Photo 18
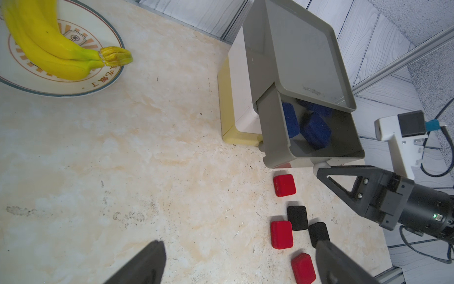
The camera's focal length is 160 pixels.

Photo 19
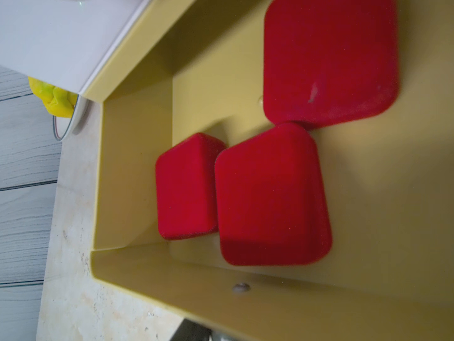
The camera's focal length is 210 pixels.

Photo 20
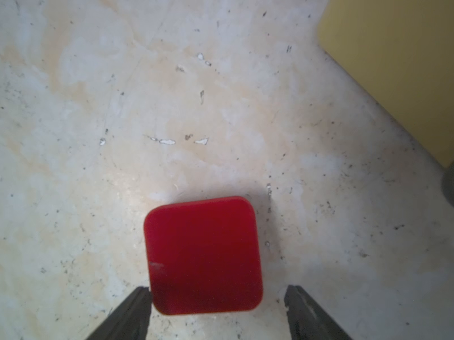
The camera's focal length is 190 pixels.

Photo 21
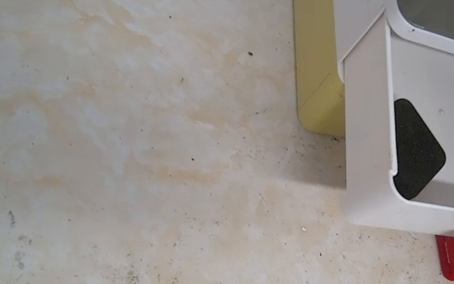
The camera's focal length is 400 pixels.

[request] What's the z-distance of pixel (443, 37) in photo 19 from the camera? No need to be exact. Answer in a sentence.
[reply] It's 7 cm away.
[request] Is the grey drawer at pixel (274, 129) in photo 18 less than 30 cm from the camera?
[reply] yes
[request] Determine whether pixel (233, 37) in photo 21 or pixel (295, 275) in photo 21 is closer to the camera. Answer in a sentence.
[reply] Pixel (295, 275) in photo 21 is closer.
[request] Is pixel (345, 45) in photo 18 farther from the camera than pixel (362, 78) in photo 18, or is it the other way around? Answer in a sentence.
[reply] Pixel (362, 78) in photo 18 is the farther one.
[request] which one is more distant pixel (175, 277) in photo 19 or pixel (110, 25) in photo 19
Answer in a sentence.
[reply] The farther one is pixel (175, 277) in photo 19.
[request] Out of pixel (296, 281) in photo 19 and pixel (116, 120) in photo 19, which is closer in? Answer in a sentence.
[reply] Pixel (296, 281) in photo 19 sits closer.
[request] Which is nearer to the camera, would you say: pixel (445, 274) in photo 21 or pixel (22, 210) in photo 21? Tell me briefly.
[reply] Going with pixel (22, 210) in photo 21.
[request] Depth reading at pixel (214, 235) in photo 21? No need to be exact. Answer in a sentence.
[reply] I'd say 31 cm.
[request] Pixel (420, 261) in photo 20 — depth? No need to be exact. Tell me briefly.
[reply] 11 cm.
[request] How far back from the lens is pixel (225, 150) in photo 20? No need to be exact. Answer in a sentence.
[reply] I'd say 11 cm.
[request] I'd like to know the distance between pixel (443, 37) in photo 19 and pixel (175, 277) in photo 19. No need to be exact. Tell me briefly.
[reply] Roughly 15 cm.
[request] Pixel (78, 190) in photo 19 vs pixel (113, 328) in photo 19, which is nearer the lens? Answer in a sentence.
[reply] That would be pixel (113, 328) in photo 19.
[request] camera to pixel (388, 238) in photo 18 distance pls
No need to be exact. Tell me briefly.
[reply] 60 cm, roughly.
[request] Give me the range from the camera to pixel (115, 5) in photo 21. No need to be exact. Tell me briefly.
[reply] Approximately 36 cm.
